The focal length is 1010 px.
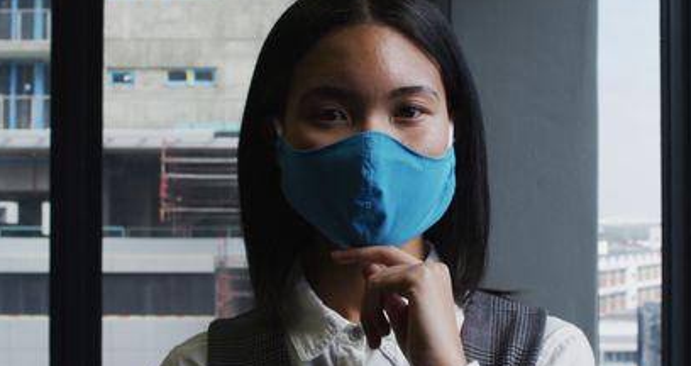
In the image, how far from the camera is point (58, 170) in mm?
2131

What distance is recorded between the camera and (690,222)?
181 cm

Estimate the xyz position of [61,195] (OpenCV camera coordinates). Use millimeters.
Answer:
(-591, 27, 2127)

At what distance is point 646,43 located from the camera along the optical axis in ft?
6.34

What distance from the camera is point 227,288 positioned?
227 cm

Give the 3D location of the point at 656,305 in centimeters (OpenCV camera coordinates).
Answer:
(59, 23, 191)

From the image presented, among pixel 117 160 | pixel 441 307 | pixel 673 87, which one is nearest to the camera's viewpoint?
pixel 441 307

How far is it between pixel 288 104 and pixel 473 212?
0.75ft

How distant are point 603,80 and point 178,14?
3.07 feet

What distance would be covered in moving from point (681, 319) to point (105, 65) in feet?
4.22

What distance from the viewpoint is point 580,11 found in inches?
79.5

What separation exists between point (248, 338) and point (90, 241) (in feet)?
4.13

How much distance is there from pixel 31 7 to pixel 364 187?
62.1 inches

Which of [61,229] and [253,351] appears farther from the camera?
[61,229]

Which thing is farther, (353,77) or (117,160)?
(117,160)

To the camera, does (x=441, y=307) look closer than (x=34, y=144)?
Yes

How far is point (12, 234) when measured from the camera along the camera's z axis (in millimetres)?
2262

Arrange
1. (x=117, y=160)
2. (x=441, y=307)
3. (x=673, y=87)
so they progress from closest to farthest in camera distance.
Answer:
(x=441, y=307)
(x=673, y=87)
(x=117, y=160)

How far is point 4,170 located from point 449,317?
1.68m

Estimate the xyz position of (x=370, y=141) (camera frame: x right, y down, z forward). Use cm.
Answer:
(2, -4, 89)

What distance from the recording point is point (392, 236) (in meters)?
0.91

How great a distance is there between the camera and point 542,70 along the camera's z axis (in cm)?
199

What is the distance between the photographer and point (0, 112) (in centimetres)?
229
